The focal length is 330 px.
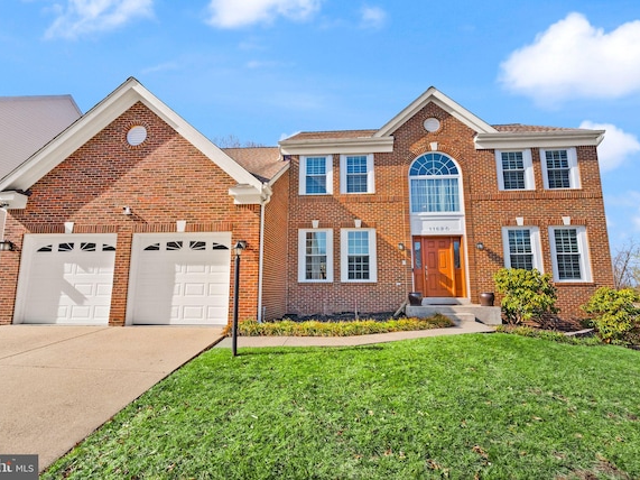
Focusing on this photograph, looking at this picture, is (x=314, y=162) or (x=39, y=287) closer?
(x=39, y=287)

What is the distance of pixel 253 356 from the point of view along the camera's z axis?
19.8ft

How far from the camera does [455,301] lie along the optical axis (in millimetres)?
11539

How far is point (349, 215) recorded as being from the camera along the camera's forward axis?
40.0ft

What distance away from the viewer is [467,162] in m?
12.2

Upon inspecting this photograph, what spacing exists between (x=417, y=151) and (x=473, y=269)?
469 cm

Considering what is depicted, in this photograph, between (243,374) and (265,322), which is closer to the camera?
(243,374)

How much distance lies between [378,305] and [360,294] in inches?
28.3

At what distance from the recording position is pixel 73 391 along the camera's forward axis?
457 centimetres

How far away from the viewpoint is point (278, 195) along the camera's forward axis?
1115 centimetres

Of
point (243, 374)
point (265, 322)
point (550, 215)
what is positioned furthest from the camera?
point (550, 215)

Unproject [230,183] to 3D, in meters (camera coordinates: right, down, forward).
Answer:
(-2.48, -1.57, 9.25)

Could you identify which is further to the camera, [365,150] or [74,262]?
[365,150]

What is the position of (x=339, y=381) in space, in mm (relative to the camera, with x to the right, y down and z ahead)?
(272, 2015, 4763)

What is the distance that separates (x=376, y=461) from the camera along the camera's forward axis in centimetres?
303

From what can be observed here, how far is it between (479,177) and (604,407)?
30.0 feet

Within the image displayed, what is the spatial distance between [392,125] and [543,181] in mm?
5660

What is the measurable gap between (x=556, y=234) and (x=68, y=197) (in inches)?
614

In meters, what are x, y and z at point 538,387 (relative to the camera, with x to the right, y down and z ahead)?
(3.15, 2.12, 4.83)

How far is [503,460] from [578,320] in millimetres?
10355

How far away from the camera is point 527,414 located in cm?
398

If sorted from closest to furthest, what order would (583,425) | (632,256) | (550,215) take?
(583,425) < (550,215) < (632,256)

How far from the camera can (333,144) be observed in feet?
40.8
